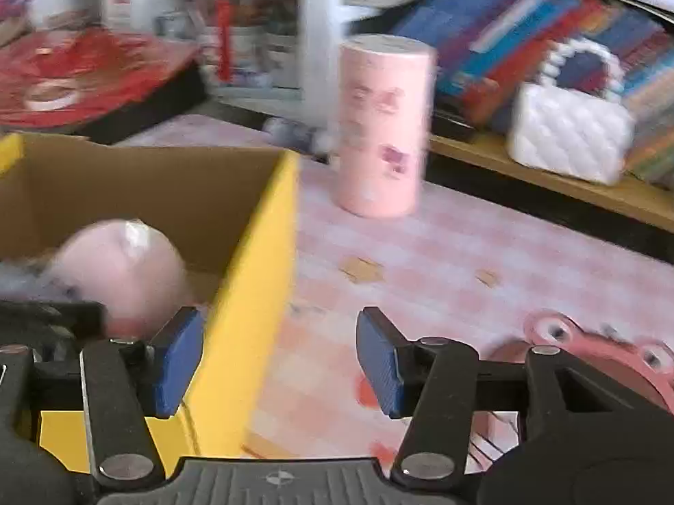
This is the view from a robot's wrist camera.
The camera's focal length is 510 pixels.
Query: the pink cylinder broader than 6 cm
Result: Yep.
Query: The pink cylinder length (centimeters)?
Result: About 17.2 cm.
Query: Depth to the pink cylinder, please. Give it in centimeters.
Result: About 42.0 cm.
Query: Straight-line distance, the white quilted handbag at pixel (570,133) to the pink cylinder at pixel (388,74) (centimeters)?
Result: About 20.9 cm.
